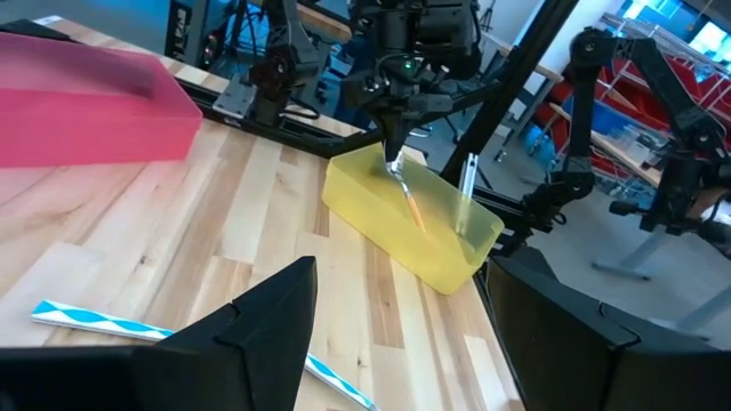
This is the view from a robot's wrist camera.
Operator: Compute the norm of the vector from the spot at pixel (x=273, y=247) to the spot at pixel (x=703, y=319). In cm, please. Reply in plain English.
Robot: As the crow flies, the spot at pixel (x=273, y=247) to the spot at pixel (x=703, y=319) is 343 cm.
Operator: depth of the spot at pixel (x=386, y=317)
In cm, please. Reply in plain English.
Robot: The distance from the camera to the spot at pixel (x=386, y=317) is 43 cm.
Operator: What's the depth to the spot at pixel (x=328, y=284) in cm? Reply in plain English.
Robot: From the viewpoint of this photo, the spot at pixel (x=328, y=284) is 43 cm away.
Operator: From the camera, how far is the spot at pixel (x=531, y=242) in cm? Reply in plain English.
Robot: From where the picture was taken, the spot at pixel (x=531, y=242) is about 282 cm away.
